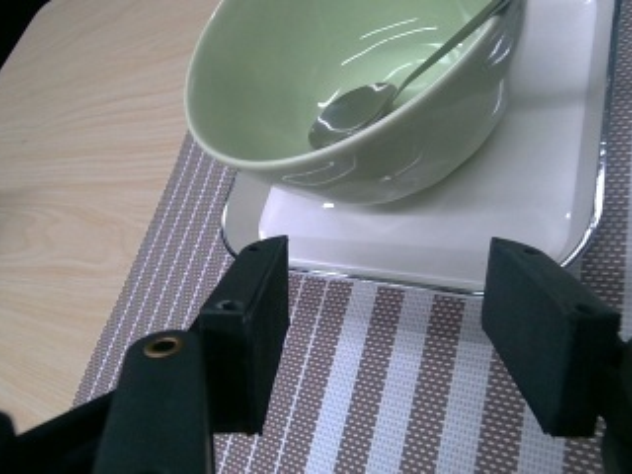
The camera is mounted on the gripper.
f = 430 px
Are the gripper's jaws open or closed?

open

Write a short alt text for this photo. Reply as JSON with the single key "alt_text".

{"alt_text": "A robot gripper in front of a pale green bowl with a metal spoon, on a white tray over a striped placemat"}

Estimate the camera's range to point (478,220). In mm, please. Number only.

149

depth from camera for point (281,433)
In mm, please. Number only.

163

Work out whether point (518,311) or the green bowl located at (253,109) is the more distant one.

green bowl located at (253,109)

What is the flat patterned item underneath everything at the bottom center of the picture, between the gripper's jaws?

a striped woven placemat

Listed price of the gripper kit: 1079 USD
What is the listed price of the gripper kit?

The gripper kit is listed at 1079 USD.

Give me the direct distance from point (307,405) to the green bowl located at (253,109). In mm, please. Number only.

118

